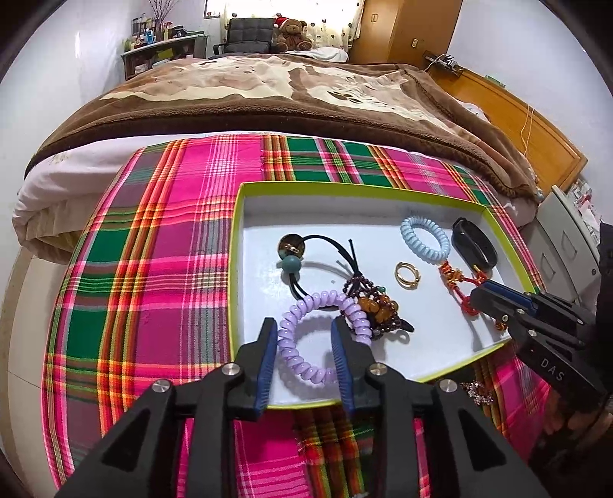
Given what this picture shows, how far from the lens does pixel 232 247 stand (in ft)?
0.437

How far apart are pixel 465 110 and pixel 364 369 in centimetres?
123.6

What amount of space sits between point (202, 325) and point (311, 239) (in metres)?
0.101

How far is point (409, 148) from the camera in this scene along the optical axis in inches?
16.26

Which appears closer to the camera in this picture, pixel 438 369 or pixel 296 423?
pixel 296 423

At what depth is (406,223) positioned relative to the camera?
200 mm

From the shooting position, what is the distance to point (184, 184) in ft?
0.661

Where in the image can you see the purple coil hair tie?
(324, 337)

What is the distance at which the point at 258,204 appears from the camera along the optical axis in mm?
178

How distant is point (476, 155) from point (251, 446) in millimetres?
698

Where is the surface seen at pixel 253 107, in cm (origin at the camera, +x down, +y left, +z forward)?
(-28.1, 8.9, 35.0)

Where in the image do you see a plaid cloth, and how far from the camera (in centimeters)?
[153,249], 15.7 centimeters

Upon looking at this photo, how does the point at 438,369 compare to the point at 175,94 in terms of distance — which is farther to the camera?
the point at 175,94

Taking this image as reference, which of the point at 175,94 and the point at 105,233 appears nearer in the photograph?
the point at 105,233

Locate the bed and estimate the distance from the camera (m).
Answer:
[268,88], 0.562 m

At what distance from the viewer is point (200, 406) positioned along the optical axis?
58 millimetres

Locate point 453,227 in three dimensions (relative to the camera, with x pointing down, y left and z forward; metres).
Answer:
(-0.040, -0.164, 0.217)

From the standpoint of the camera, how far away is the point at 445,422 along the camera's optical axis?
0.048m

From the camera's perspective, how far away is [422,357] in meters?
0.139

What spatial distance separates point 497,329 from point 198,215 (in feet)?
0.955
